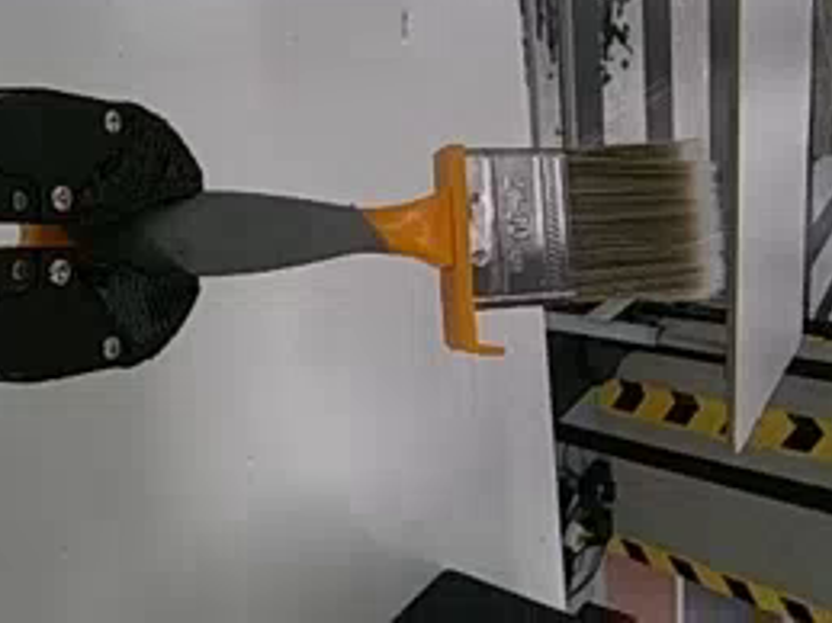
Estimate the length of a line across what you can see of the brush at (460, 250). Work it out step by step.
Actual span ≈ 17.8 cm
Endpoints: (130, 260), (721, 243)
Span in the image = √((721 - 130)² + (260 - 243)²) = 591 px
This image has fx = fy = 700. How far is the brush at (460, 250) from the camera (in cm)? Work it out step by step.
Distance = focal length × actual span / span in the image = 700 × 17.8 / 591 = 21.1 cm
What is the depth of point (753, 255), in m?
1.179
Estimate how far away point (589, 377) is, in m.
2.444
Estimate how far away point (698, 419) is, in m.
2.380
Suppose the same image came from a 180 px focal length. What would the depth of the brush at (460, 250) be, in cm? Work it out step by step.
Distance = focal length × actual span / span in the image = 180 × 17.8 / 591 = 5.4 cm
